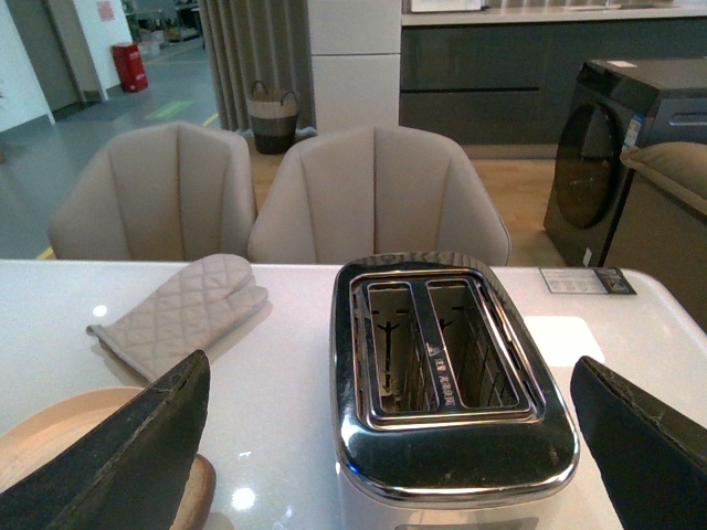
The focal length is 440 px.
what correction lines the end effector up with the toaster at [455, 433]? horizontal and vertical
right 5.4 cm, down 15.1 cm
How far ahead, along the approach direction, is the toaster from the gripper fingers?
10.7 cm
